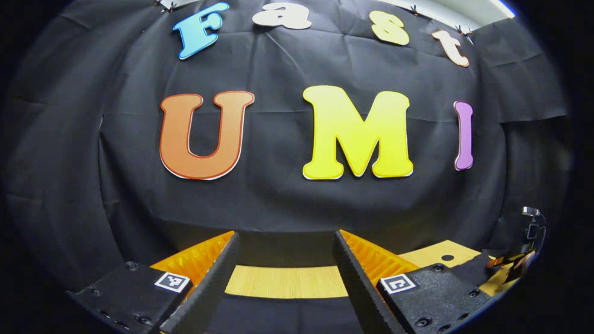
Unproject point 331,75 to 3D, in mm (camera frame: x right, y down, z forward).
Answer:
(109, -321, 535)

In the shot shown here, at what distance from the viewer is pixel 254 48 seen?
54.6 centimetres

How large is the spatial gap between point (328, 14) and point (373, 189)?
0.810 meters

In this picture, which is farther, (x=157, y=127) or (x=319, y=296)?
(x=157, y=127)

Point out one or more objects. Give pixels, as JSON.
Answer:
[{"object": "jeans", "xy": [282, 315]}]

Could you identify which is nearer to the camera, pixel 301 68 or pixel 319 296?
pixel 319 296

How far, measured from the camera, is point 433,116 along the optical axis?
1.745 feet

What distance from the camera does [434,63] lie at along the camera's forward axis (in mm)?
528

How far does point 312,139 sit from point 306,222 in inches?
9.99

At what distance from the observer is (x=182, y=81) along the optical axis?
52.7 cm

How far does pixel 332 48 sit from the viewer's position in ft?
1.797

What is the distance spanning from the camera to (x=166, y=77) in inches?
20.59

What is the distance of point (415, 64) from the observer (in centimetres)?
55.5

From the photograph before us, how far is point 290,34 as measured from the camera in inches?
21.31

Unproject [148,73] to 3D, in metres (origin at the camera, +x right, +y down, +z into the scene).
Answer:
(-0.555, -0.386, 0.479)

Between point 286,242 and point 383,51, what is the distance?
2.711ft

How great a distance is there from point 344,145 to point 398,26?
30.05 inches
